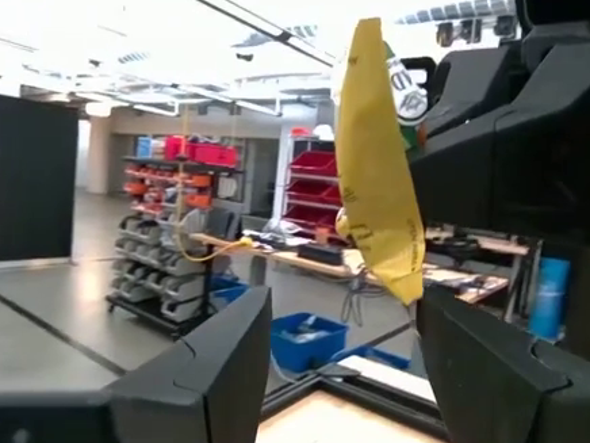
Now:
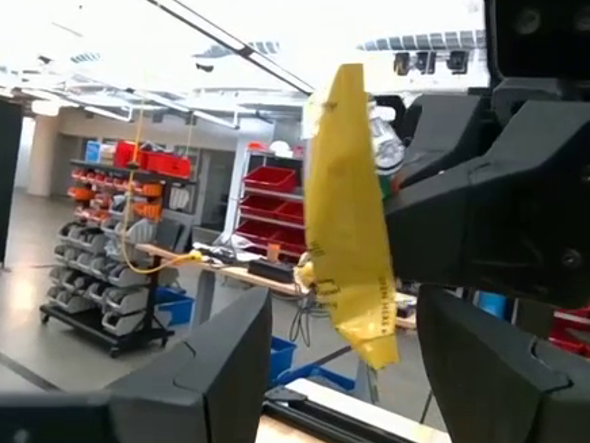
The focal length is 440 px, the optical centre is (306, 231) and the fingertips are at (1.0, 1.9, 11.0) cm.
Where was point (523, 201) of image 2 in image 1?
[553, 145]
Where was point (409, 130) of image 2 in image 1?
[439, 87]
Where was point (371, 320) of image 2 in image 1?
[402, 260]
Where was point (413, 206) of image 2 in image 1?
[437, 153]
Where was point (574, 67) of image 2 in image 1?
out of view
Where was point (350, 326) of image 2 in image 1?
[383, 268]
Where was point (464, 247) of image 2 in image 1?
[493, 192]
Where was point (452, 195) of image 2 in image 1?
[476, 141]
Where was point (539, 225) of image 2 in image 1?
[575, 167]
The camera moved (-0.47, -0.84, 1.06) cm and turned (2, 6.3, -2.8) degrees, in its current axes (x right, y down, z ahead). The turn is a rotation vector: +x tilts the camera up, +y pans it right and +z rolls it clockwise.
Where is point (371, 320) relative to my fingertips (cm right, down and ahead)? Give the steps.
In image 1: (402, 260)
Lens distortion: small
Corrected for the turn = (402, 260) rotated by (-2, -6.3, 2.8) degrees = (351, 278)
Shift in y = 278 - 320 = -42 px
Pixels from centre = 278 - 231 = 47 px
Depth = (focal length · move down - pixels from centre · move ahead) / shift = (440 · (-0.84) - 47 · 1.06) / (-42) = (-369.6 - 49.82) / (-42) = -419.42 / (-42) = 10.0 cm
Right of the camera = (x - centre x) · depth / focal length = (371 - 306) · 10.0 / 440 = 1.5 cm
Down from the camera = (y - centre y) · depth / focal length = (320 - 231) · 10.0 / 440 = 2.0 cm
Offset = (right, down, depth) - fingertips = (1.5, 2.0, 10.0) - (1.0, 1.9, 11.0) = (0.5, 0.1, -1.0) cm
Is that point where the fingertips would close? yes
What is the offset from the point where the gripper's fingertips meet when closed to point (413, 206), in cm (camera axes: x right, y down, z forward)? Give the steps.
In image 1: (437, 153)
Lens distortion: small
Corrected for the turn = (437, 153) rotated by (-2, -6.3, 2.8) degrees = (388, 176)
Shift in y = 176 - 206 = -30 px
Pixels from centre = 176 - 231 = -55 px
Depth = (focal length · move down - pixels from centre · move ahead) / shift = (440 · (-0.84) - (-55) · 1.06) / (-30) = (-369.6 - (-58.3)) / (-30) = -311.3 / (-30) = 10.4 cm
Right of the camera = (x - centre x) · depth / focal length = (413 - 306) · 10.4 / 440 = 2.5 cm
Down from the camera = (y - centre y) · depth / focal length = (206 - 231) · 10.4 / 440 = -0.6 cm
Offset = (right, down, depth) - fingertips = (2.5, -0.6, 10.4) - (1.0, 1.9, 11.0) = (1.5, -2.5, -0.6) cm
Is that point where the fingertips would close? no
